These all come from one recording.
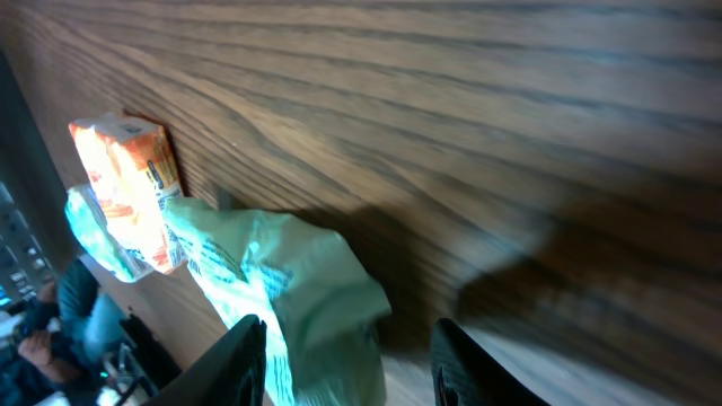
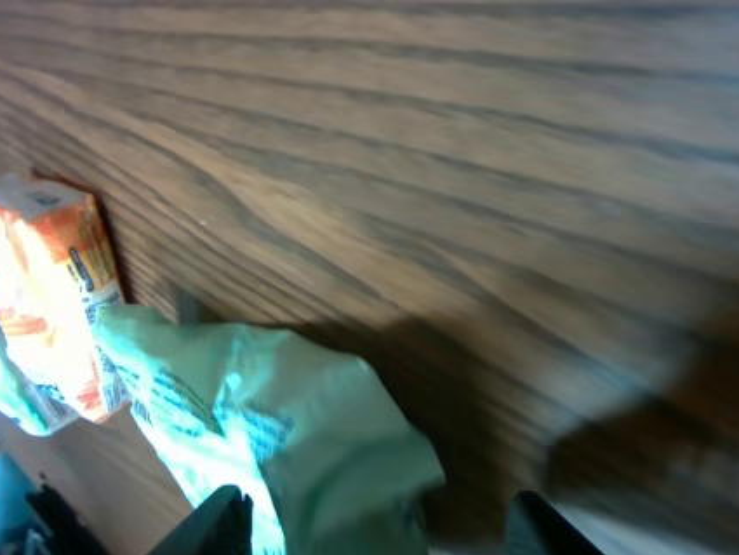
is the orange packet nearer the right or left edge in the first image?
left
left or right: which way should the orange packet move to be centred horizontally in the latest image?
right
